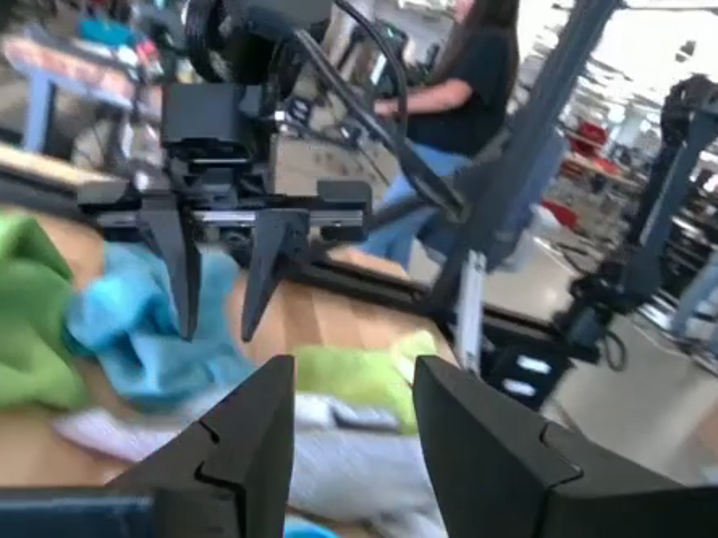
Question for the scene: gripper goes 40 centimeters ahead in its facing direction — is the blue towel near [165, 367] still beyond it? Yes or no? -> No.
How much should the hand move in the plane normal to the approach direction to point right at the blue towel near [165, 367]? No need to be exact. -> Left: 12 centimeters, down: 13 centimeters.
